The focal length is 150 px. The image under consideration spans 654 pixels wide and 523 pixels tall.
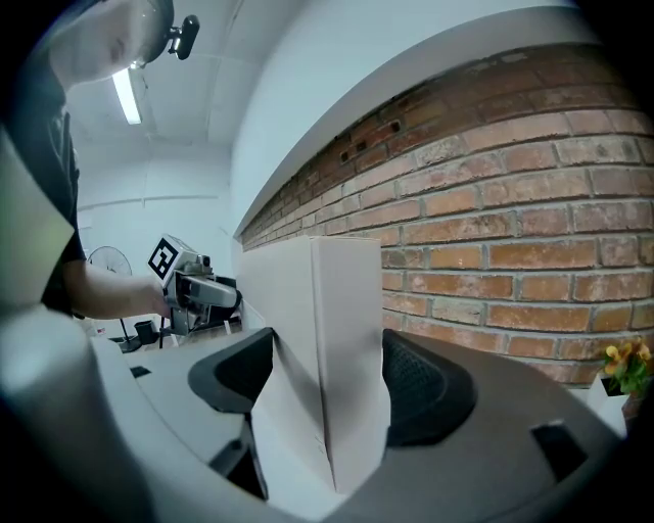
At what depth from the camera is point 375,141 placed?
1.229ft

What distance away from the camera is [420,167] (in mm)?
297

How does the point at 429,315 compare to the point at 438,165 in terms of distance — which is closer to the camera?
the point at 438,165

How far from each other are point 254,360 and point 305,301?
0.140ft

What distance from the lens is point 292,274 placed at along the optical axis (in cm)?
7.6

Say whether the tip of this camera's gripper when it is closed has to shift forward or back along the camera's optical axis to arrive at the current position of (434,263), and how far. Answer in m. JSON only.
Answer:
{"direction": "forward", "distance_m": 0.194}

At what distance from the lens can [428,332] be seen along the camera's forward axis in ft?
1.028

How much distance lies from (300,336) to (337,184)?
538mm

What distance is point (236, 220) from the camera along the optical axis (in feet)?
5.358

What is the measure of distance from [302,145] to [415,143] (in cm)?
35.5

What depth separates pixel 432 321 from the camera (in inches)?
12.05

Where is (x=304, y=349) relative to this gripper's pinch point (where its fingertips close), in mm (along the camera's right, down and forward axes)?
(-4, -6, -36)

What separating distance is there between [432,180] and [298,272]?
0.369 metres

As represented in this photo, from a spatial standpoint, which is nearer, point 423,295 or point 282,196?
point 423,295

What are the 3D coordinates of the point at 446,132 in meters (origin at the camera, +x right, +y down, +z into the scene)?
(0.262, -0.271, 0.231)

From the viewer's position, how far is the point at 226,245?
2.267 meters

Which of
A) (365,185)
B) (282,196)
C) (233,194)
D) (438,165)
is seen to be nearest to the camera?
(438,165)

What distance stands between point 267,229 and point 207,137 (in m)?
2.427

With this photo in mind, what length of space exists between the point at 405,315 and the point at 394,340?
0.358 m

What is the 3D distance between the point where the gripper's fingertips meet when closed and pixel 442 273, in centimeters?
31.7

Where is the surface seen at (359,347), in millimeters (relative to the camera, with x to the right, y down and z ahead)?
(17, 48, 72)

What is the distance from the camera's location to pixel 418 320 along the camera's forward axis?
335mm

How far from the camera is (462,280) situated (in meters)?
0.255

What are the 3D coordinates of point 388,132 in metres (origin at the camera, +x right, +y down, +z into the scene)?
(0.171, -0.338, 0.338)

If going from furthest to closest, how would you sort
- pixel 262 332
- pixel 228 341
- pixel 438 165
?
pixel 438 165 → pixel 262 332 → pixel 228 341

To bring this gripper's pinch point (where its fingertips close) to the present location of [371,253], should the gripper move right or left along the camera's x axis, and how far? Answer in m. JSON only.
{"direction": "right", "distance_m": 0.030}

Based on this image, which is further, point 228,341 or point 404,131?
point 404,131
